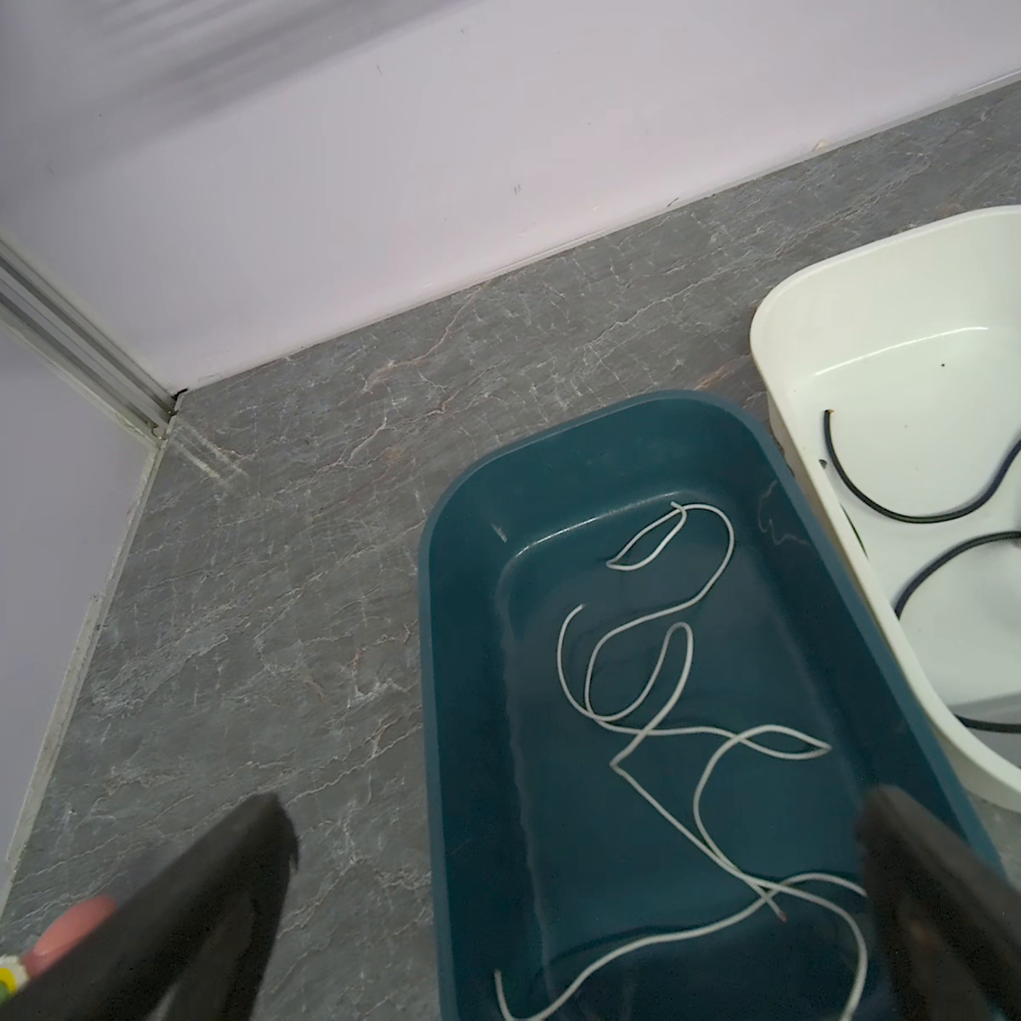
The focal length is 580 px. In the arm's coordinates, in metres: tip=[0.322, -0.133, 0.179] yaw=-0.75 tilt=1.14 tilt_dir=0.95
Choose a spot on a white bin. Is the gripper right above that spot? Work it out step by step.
White bin: pixel (795, 292)
Where the gripper would land: (672, 916)
Error right in the picture ~ 0.101 m
Error up in the picture ~ 0.241 m
Picture right, in the arm's axes = (cos(yaw), sin(yaw)) = (cos(-0.75), sin(-0.75)) = (0.732, -0.682)
Picture up, in the arm's axes = (-sin(yaw), cos(yaw)) = (0.682, 0.732)
Move = error right * picture right + error up * picture up = 0.101 * (0.732, -0.682) + 0.241 * (0.682, 0.732) = (0.238, 0.108) m
Target = tip + move = (0.322, -0.133) + (0.238, 0.108) = (0.560, -0.025) m
Distance to move = sqrt(0.238**2 + 0.108**2) = 0.261 m
Lined up (within 0.02 m)? 0.261 >= 0.02, so no
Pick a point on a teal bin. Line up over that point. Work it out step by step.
Teal bin: pixel (469, 707)
Where the gripper would land: (672, 916)
Error right in the picture ~ -0.075 m
Error up in the picture ~ 0.071 m
Picture right, in the arm's axes = (cos(yaw), sin(yaw)) = (cos(-0.75), sin(-0.75)) = (0.732, -0.682)
Picture up, in the arm's axes = (-sin(yaw), cos(yaw)) = (0.682, 0.732)
Move = error right * picture right + error up * picture up = -0.075 * (0.732, -0.682) + 0.071 * (0.682, 0.732) = (-0.006, 0.103) m
Target = tip + move = (0.322, -0.133) + (-0.006, 0.103) = (0.316, -0.030) m
Distance to move = sqrt((-0.006)**2 + 0.103**2) = 0.103 m
Lined up already (within 0.02 m)? 0.103 >= 0.02, so no
